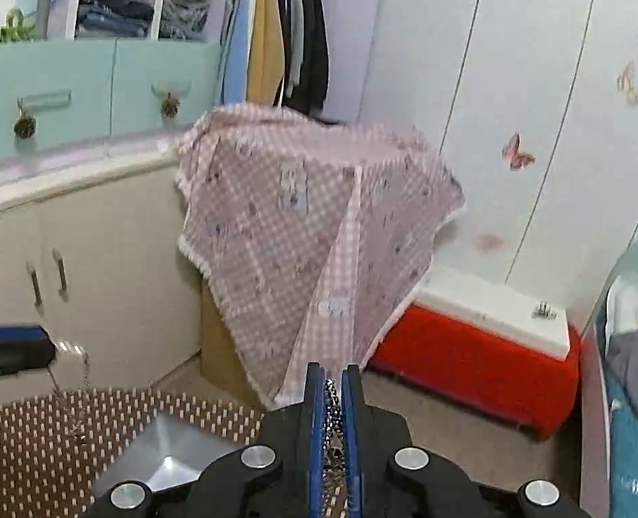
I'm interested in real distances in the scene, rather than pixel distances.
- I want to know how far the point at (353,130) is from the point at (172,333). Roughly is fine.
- about 844 mm
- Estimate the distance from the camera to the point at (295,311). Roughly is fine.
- about 1003 mm
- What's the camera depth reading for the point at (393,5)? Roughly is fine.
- about 1323 mm
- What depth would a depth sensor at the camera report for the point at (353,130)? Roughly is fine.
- about 1301 mm
